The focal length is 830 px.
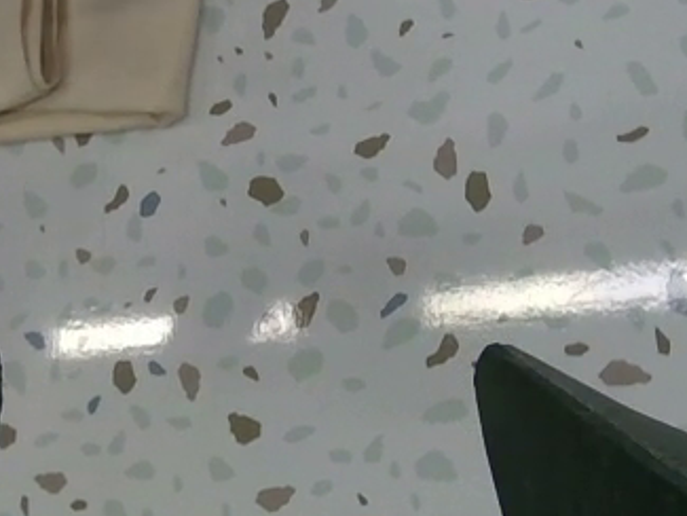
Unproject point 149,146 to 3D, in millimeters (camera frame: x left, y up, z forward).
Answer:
(114, 65, 479)

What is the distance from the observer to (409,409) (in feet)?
1.35

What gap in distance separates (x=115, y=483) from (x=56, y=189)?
0.18 meters

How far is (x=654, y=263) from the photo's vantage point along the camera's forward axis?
396mm

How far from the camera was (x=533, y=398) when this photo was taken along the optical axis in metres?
0.13

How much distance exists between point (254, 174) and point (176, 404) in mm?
133

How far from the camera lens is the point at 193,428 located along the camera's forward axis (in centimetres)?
43.7

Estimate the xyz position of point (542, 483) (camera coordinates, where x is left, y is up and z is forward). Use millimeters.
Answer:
(-28, -32, 121)

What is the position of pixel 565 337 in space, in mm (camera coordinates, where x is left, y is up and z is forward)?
(-102, -37, 399)

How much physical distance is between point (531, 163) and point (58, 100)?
0.907 feet

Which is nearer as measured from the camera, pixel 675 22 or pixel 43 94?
pixel 675 22

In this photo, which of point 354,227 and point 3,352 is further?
point 3,352

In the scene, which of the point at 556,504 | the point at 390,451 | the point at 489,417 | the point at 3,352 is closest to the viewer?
the point at 556,504

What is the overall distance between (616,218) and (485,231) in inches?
2.35

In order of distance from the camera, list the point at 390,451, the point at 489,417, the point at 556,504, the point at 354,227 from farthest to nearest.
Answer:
1. the point at 354,227
2. the point at 390,451
3. the point at 489,417
4. the point at 556,504

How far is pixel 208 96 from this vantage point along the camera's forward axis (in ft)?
1.56

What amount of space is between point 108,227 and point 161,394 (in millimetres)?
104

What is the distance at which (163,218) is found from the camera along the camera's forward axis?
467mm

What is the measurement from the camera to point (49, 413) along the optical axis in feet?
1.52

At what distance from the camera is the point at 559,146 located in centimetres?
41.8

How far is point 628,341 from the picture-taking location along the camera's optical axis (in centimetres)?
39.2

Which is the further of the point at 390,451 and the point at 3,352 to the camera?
the point at 3,352

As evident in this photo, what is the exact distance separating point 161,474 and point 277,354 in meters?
0.09
